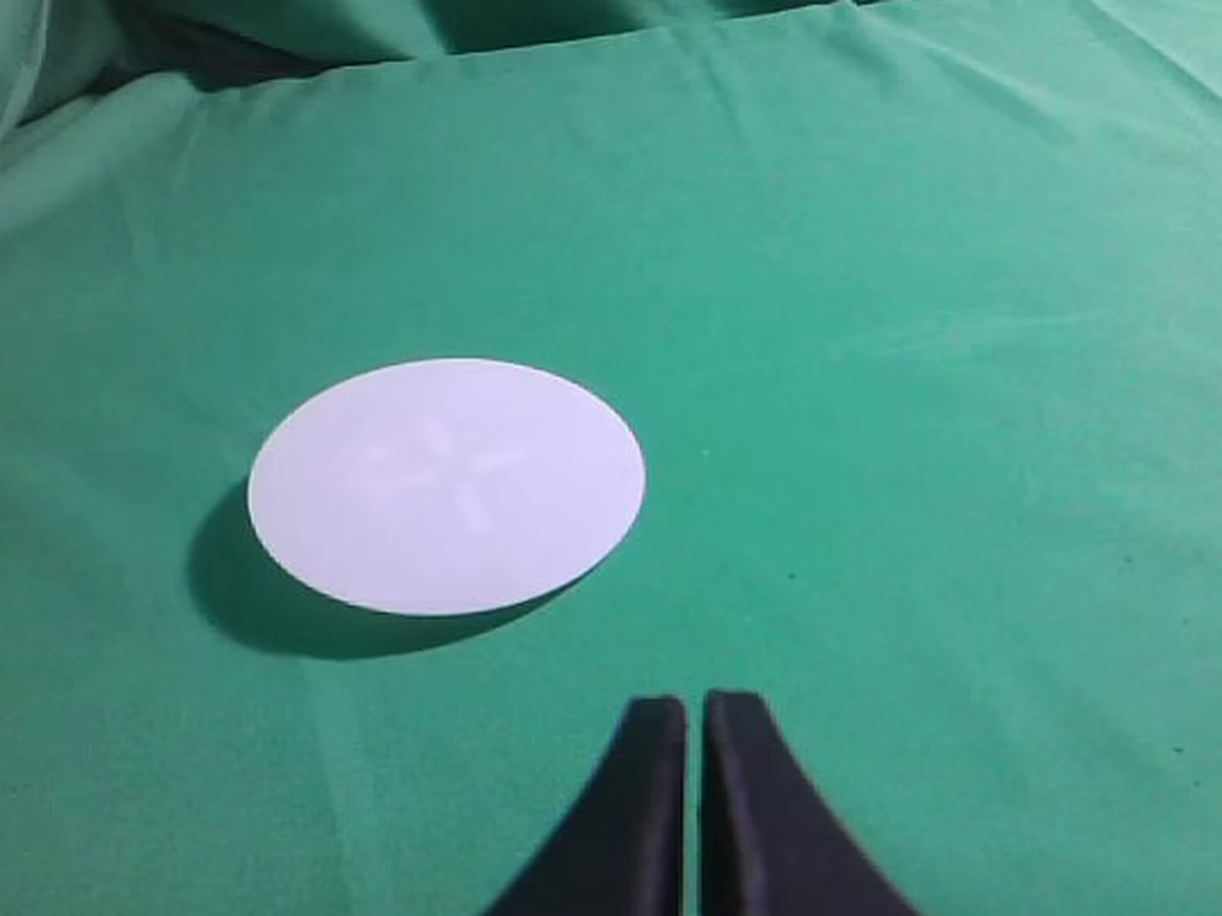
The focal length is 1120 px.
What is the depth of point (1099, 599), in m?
0.296
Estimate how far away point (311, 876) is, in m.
0.249
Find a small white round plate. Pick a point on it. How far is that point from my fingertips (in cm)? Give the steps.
Where the fingertips would meet: pixel (700, 781), depth ≈ 12.0 cm
Small white round plate: pixel (437, 487), depth ≈ 33.8 cm
Ahead = object depth - fingertip depth = 33.8 - 12.0 = 21.8 cm
Right of the fingertips ≈ -7.5 cm
Down from the fingertips ≈ -3.1 cm
Total distance = √(ahead² + right² + down²) = √(21.8² + (-7.5)² + (-3.1)²) = 23.3 cm
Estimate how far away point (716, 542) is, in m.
0.323
